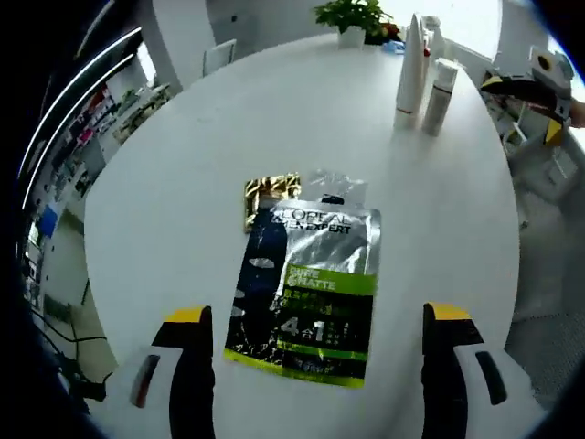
depth offset the surface at [430, 109] relative to the surface at [410, 364] = 3.4 in.
the surface at [166, 258] vs the surface at [324, 297] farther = The surface at [166, 258].
est. distance the surface at [410, 364] to the surface at [310, 224] = 6.1 in.
the surface at [390, 111] camera distance = 10.6 in.
less depth (the surface at [381, 332] vs the surface at [310, 224]) = The surface at [381, 332].
estimated 3D distance, the surface at [390, 111] to the surface at [324, 297] = 12.0 in.
Euclidean the surface at [430, 109]–the surface at [166, 258] = 15.5 in.
